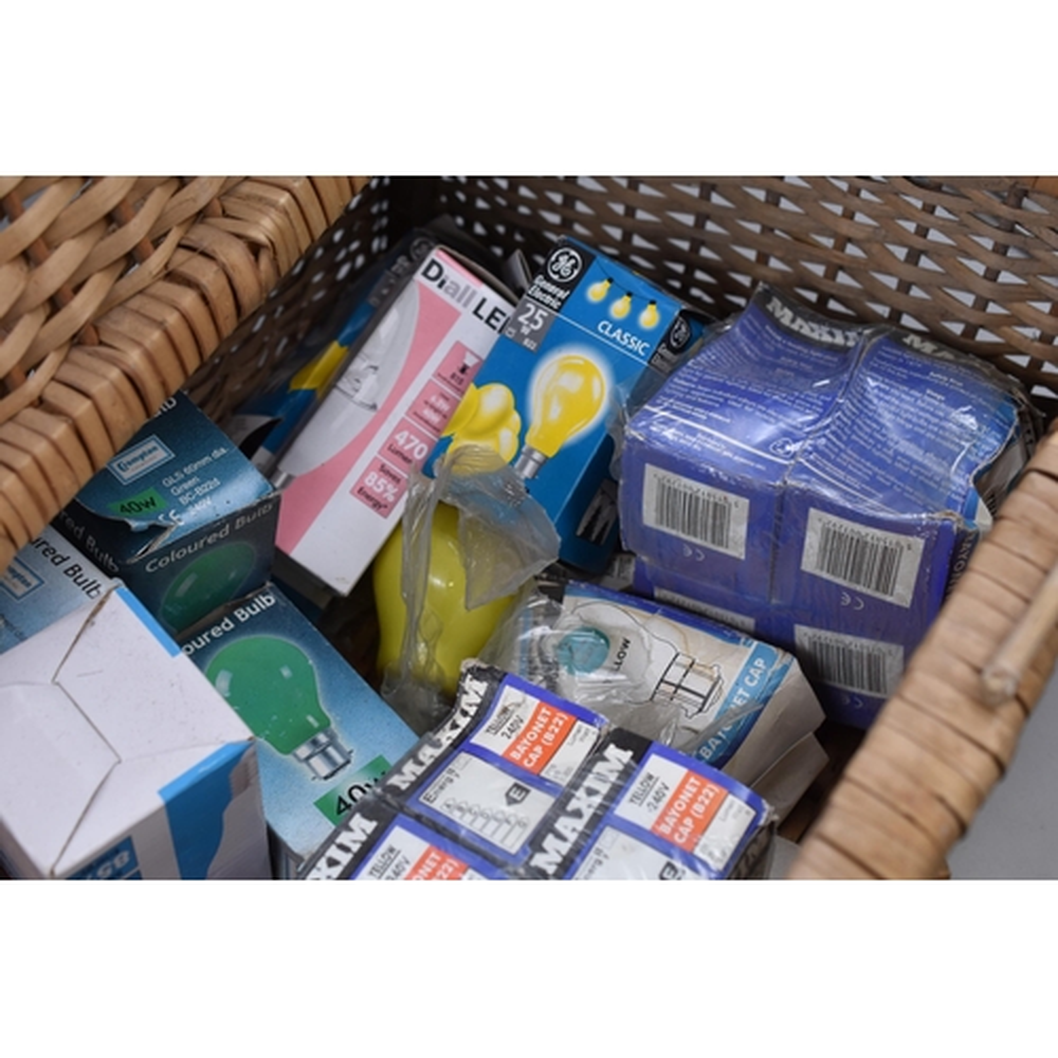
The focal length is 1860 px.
What is the longest dimension of the diall led box at (384, 420)?
Answer: 116 millimetres.
open gripper how much for the blue plastic blister pack at (824, 485)?
Answer: 119 millimetres.
Find the distance between the diall led box at (384, 420) and the camera.
Answer: 627 millimetres.
Quick one: depth of the blue plastic blister pack at (824, 485)?
Answer: 549 millimetres.
